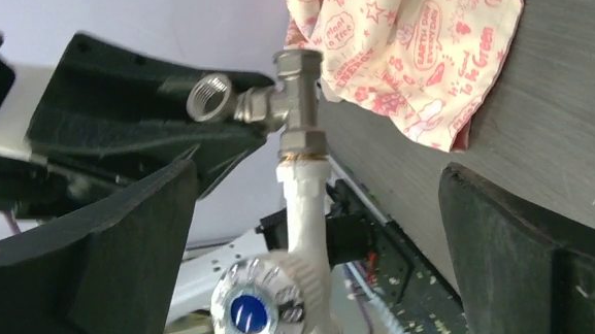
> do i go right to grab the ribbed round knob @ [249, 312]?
No.
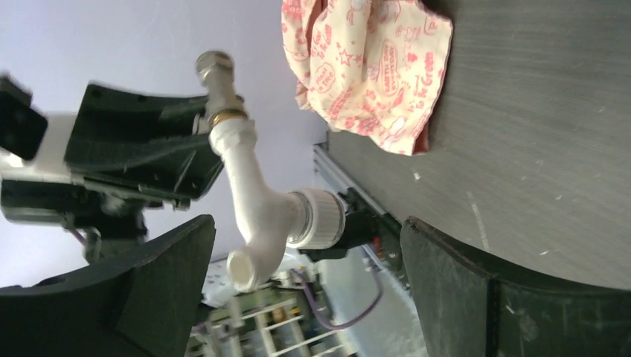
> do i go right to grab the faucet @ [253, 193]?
No.
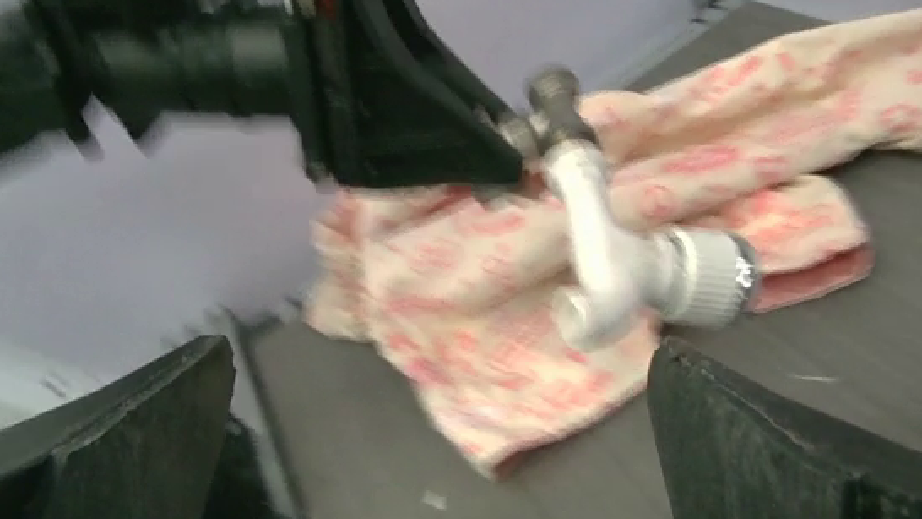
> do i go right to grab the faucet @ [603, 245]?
Yes.
